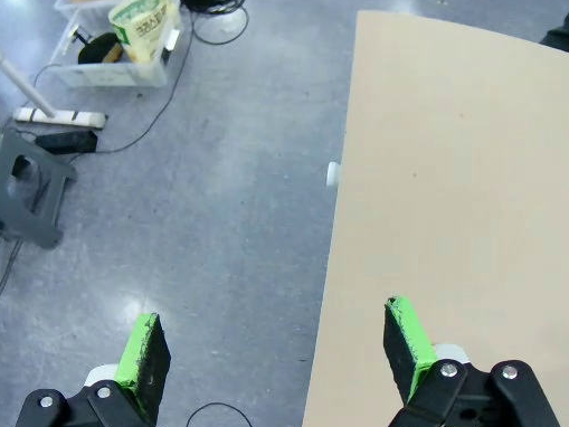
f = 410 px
(1) I'm trying to figure out how much farther back the spot at <262, 59> is than the spot at <464, 73>. Any idea, in centimetres?
Solution: 113 cm
(2) In this picture, how far from the camera is the spot at <46, 195>, in centimetres?
Solution: 141 cm
(3) Determine whether the spot at <307, 32> is positioned farther from the camera than the spot at <427, 55>.
Solution: Yes
(4) What's the camera depth reading for the grey step stool at <19, 184>, in centimetres?
Solution: 158 cm
(5) Estimate the distance from the camera to the spot at <83, 301>. In centimetres, please.
Solution: 136 cm
(6) What's the depth to the spot at <267, 208>, in centimetres?
Solution: 138 cm
(7) how far the spot at <307, 32> from the grey step stool at <19, 184>
In centimetres, please.
Solution: 145 cm
